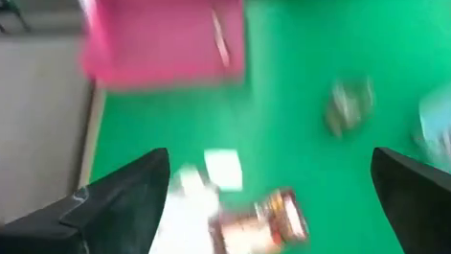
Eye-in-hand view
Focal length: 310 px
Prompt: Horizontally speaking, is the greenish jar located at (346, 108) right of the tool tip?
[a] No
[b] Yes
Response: [b]

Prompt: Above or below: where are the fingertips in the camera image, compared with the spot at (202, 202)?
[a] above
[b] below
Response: [a]

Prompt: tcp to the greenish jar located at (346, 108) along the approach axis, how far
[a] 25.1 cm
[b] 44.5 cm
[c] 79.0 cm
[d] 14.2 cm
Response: [a]

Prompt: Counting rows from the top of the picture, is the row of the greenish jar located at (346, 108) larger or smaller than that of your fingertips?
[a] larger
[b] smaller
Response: [b]

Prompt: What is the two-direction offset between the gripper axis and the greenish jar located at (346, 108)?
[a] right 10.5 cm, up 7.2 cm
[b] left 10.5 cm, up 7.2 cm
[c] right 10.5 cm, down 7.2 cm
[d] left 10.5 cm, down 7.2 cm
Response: [c]

